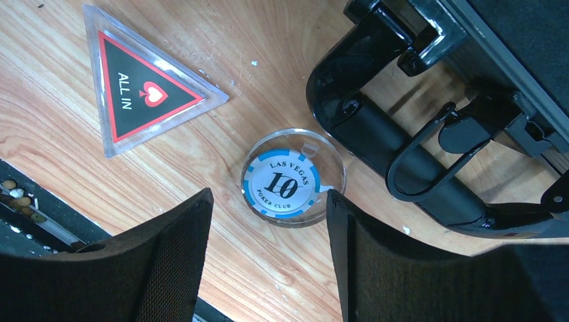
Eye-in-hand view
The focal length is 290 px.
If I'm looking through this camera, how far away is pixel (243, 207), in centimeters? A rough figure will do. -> roughly 17cm
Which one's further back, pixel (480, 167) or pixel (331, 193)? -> pixel (480, 167)
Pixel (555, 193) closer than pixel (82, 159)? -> yes
